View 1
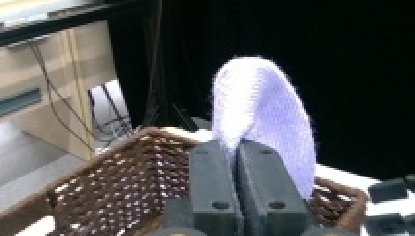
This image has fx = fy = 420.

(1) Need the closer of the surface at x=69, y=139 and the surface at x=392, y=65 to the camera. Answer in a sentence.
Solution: Measured from the camera, the closer of the surface at x=69, y=139 and the surface at x=392, y=65 is the surface at x=392, y=65.
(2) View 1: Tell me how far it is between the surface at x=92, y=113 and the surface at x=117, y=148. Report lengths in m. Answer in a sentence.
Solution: The surface at x=92, y=113 and the surface at x=117, y=148 sit about 1.53 m from each other.
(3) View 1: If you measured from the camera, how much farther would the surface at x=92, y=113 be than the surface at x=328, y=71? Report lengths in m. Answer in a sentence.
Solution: The offset in depth of the surface at x=92, y=113 relative to the surface at x=328, y=71 is 0.52 m.
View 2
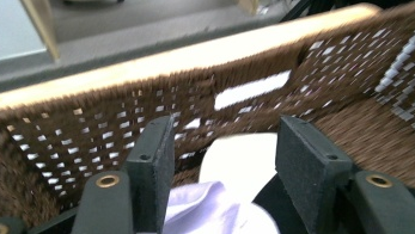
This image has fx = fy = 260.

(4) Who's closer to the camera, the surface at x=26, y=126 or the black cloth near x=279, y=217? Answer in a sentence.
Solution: Between the surface at x=26, y=126 and the black cloth near x=279, y=217, the one closer to the camera is the surface at x=26, y=126.
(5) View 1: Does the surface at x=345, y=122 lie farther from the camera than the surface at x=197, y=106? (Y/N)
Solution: N
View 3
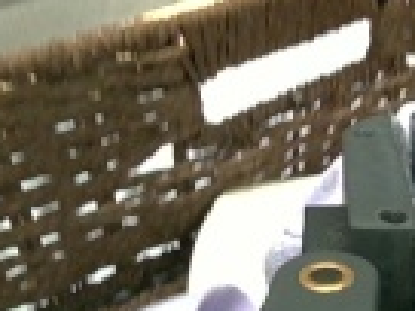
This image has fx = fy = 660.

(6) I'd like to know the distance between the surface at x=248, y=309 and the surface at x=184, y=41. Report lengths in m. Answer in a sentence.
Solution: The distance separating the surface at x=248, y=309 and the surface at x=184, y=41 is roughly 0.09 m.
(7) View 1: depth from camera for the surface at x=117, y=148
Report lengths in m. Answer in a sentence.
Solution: The camera's distance to the surface at x=117, y=148 comes out to 0.47 m.
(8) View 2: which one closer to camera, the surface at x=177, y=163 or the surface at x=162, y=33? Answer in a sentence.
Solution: Of the surface at x=177, y=163 and the surface at x=162, y=33, the lower depth value goes to the surface at x=177, y=163.
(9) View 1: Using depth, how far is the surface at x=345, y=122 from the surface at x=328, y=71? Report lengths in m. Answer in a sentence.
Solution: Between the surface at x=345, y=122 and the surface at x=328, y=71, the distance is 0.18 m.
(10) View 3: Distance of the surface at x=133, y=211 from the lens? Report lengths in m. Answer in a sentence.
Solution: The camera is separated from the surface at x=133, y=211 by 0.25 m.
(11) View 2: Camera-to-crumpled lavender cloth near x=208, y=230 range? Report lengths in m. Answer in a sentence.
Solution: The range from the camera to the crumpled lavender cloth near x=208, y=230 is 0.20 m.
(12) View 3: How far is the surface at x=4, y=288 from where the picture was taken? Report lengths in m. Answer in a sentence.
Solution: The camera is separated from the surface at x=4, y=288 by 0.25 m.
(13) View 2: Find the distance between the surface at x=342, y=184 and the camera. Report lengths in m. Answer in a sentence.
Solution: Relative to the camera, the surface at x=342, y=184 sits at a depth of 0.07 m.
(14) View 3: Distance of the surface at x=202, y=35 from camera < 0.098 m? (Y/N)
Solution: N
